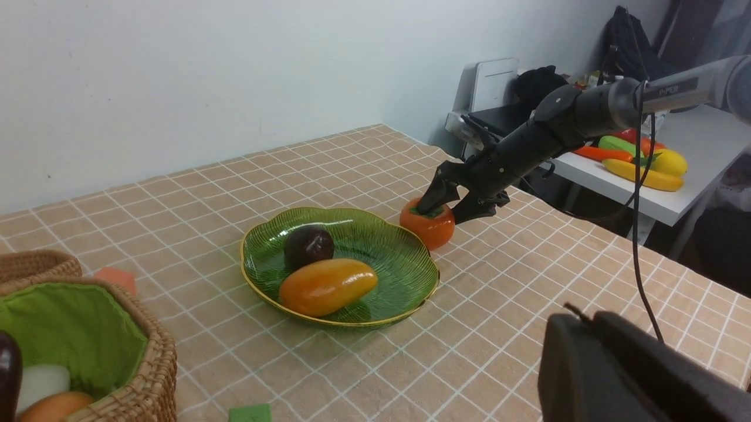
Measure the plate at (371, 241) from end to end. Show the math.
True span ≈ 24.7 cm
Edge pixels: (241, 265), (437, 269)
Apparent span = √((437 - 241)² + (269 - 265)²) = 196 px
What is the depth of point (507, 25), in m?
1.396
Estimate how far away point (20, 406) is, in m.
0.392
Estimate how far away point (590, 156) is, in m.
1.286
